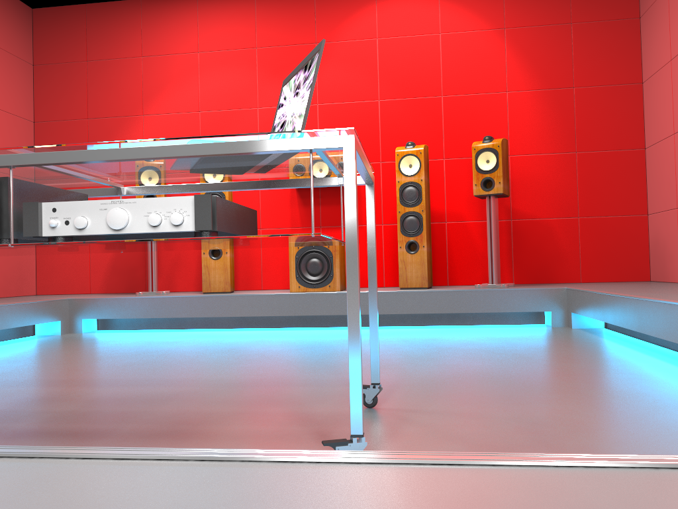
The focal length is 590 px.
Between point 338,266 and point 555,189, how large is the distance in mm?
1814

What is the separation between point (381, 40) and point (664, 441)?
403cm

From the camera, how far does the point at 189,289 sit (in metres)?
4.89

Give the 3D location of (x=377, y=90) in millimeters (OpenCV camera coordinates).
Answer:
(311, -1315, 4712)

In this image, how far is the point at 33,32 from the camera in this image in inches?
202

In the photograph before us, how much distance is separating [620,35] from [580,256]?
171cm

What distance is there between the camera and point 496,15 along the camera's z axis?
15.1 ft

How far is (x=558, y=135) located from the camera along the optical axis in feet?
14.8

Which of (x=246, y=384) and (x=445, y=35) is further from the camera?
(x=445, y=35)

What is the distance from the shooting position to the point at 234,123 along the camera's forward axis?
487cm

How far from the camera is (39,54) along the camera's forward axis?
511 centimetres

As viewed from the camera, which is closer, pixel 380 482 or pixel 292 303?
pixel 380 482

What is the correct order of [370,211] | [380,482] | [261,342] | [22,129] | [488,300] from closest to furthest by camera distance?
[380,482] → [370,211] → [261,342] → [488,300] → [22,129]

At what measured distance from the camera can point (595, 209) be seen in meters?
4.47

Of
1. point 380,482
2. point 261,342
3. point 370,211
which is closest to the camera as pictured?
point 380,482

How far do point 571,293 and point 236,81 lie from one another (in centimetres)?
310

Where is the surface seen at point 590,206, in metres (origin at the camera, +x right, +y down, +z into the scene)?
(1.92, -0.37, 4.48)

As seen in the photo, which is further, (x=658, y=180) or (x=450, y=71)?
(x=450, y=71)

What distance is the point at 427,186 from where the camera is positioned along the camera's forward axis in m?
4.22

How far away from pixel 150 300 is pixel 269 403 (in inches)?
100

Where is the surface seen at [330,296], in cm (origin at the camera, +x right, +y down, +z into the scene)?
(-6, 28, 393)

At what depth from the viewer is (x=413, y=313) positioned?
3856 millimetres
